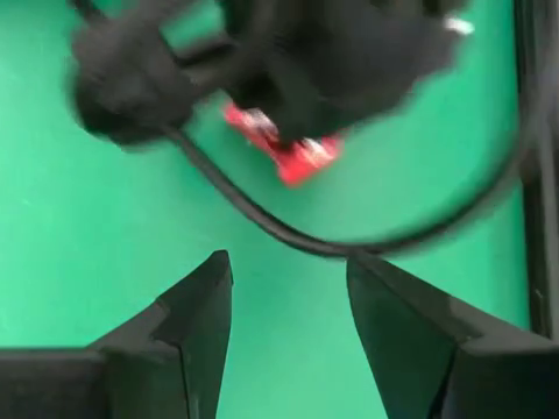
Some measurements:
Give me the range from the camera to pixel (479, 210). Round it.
0.27 meters
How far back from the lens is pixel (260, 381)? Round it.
0.24 meters
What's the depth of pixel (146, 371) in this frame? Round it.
0.04 meters
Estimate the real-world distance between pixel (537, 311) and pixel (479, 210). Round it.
0.07 meters
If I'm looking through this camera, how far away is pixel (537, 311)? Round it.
0.25 meters
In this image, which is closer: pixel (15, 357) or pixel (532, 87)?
Pixel (15, 357)
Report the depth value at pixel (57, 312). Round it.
0.24 meters
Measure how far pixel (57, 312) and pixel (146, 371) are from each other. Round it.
0.25 meters
